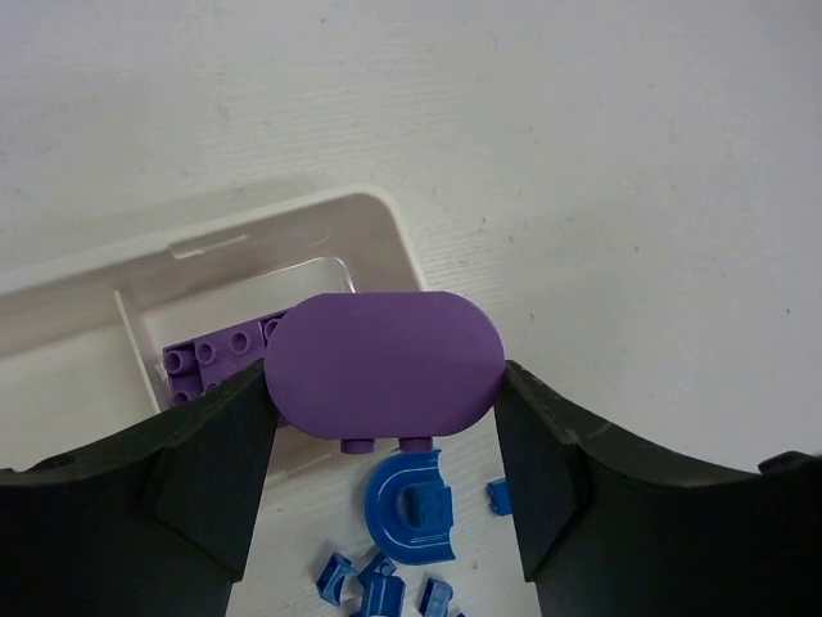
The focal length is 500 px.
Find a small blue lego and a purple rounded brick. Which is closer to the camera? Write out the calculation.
Small blue lego: pixel (497, 489), depth: about 24.8 cm
Purple rounded brick: pixel (361, 365), depth: about 13.0 cm
Depths: 13.0 < 24.8
Closer to the camera: purple rounded brick
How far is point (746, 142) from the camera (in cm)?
35.2
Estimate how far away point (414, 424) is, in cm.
13.0
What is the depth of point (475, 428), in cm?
25.6
